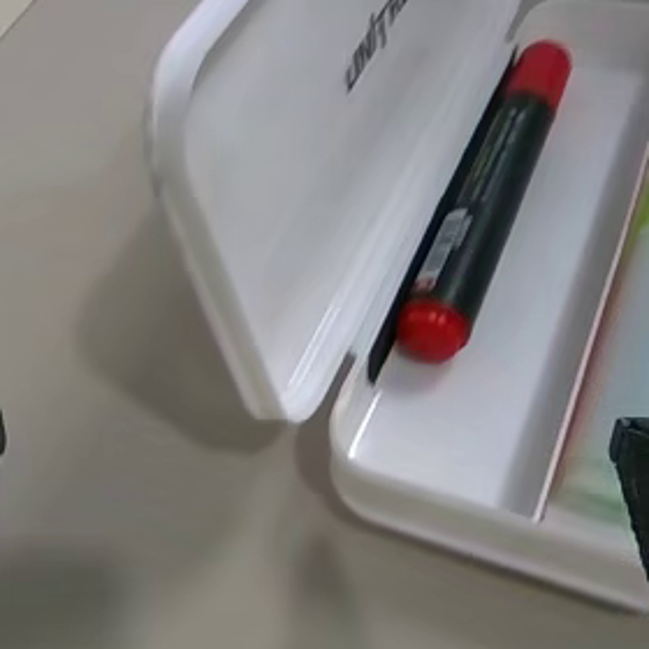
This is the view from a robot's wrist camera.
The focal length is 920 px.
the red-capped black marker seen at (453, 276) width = 1.5 centimeters
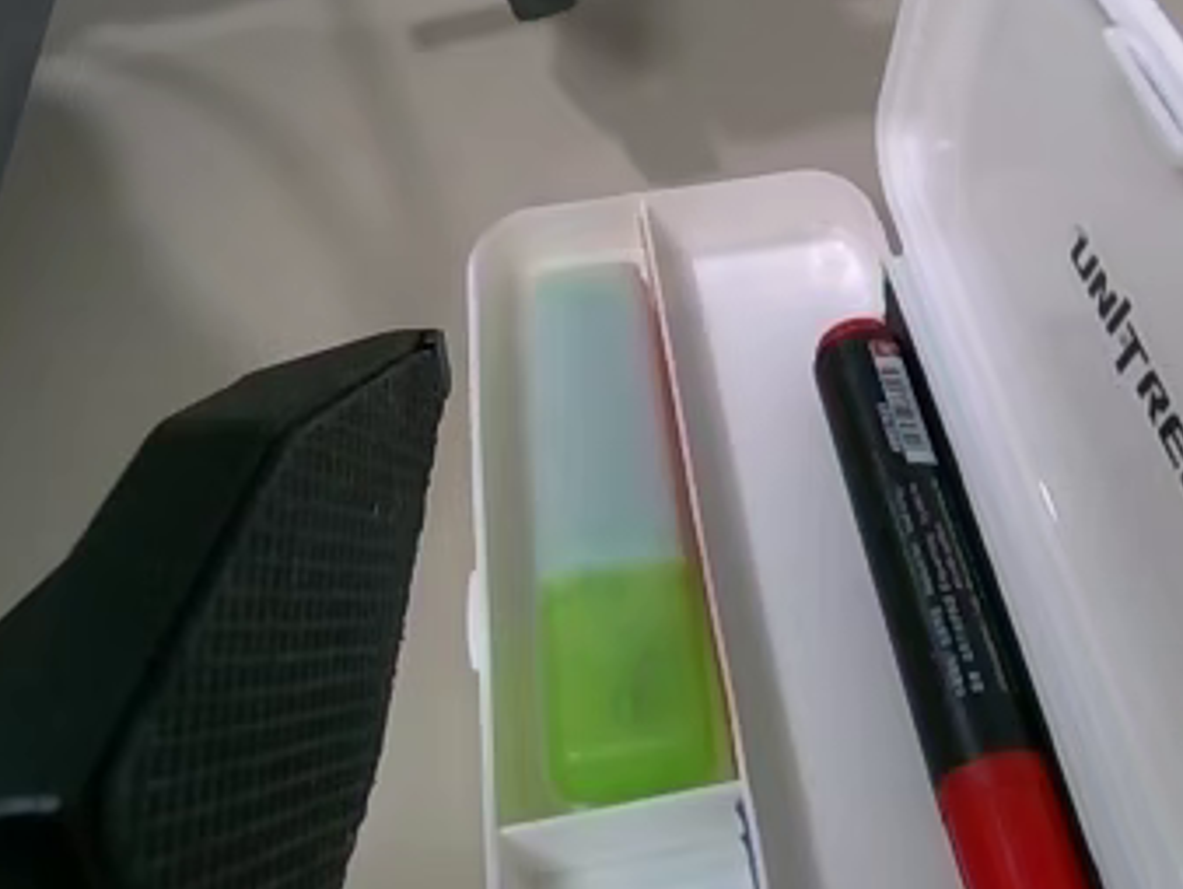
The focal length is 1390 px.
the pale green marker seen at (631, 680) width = 2.7 centimeters
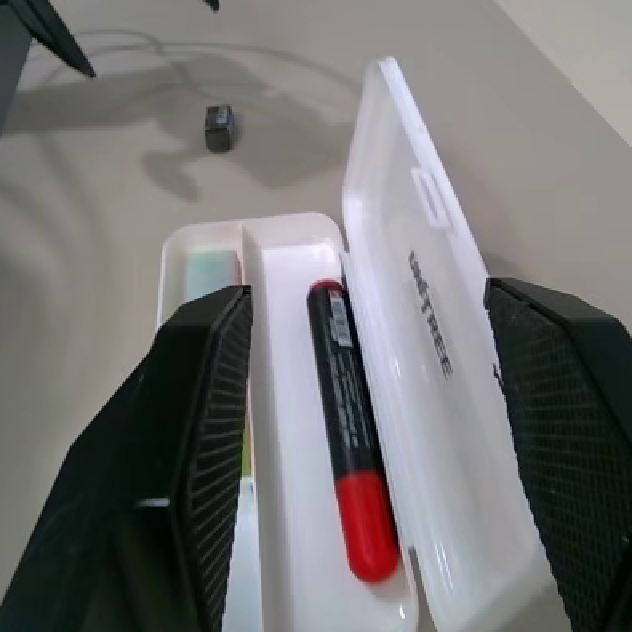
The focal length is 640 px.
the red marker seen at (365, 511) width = 1.7 centimeters
